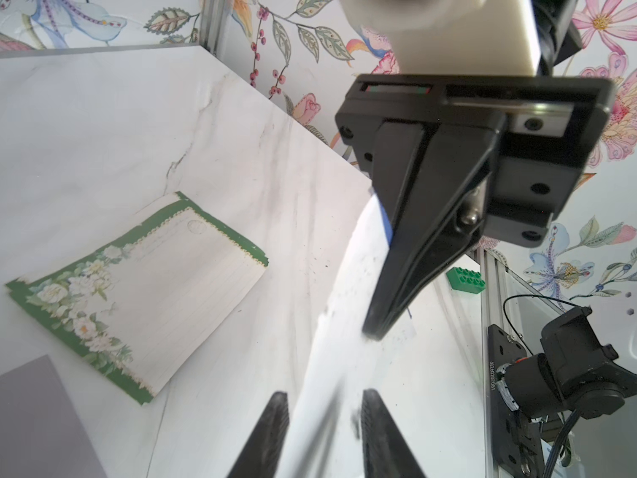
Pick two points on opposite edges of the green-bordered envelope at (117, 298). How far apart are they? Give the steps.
Real span ≈ 16.9 cm
Edge pixels: (72, 349), (199, 208)
Span in the image = √((199 − 72)² + (349 − 208)²) = 190 px
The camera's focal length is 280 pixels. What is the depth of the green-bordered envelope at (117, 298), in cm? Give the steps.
Distance from the camera = focal length × real span ÷ span in the image = 280 × 16.9 ÷ 190 = 24.9 cm
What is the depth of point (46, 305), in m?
0.21
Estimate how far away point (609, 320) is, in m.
0.29
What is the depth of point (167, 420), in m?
0.21
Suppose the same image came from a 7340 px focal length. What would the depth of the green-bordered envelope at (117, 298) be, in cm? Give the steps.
Distance from the camera = focal length × real span ÷ span in the image = 7340 × 16.9 ÷ 190 = 652.9 cm
